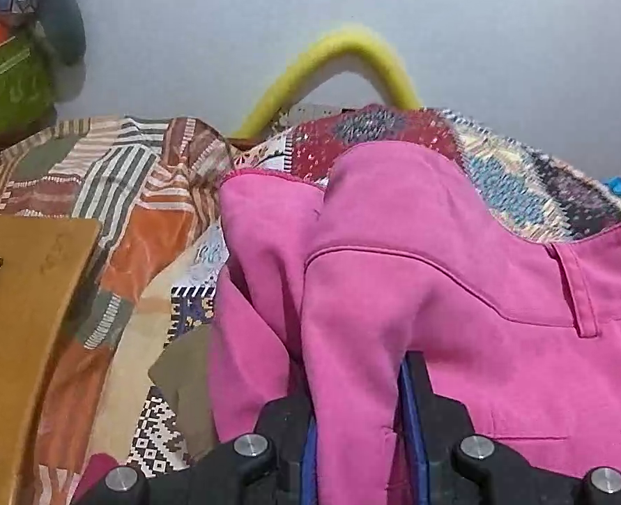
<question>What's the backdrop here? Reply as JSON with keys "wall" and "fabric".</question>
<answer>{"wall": "plain pale grey-blue", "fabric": "multicoloured patchwork-style pattern"}</answer>
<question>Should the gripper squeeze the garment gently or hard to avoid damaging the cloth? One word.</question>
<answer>Gently</answer>
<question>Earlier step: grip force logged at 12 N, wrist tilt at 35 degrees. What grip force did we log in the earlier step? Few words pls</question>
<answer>12 N</answer>
<question>Compare the depth of the spot at pixel [511, 411] and the spot at pixel [150, 307]; which is closer to the camera?</question>
<answer>The spot at pixel [511, 411]</answer>
<question>Which one's nearer, the spot at pixel [44, 339] or the pink pants @ [502, 351]?</question>
<answer>The pink pants @ [502, 351]</answer>
<question>Tell me the distance from the camera to the spot at pixel [265, 54]. Report lengths in cm.</question>
<answer>120.4 cm</answer>
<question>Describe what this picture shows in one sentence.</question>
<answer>A black and blue gripper is at a pink garment with a belt loop, in front of patterned patchwork-style fabric, with a curved yellow tube-like object and a plain pale wall behind.</answer>
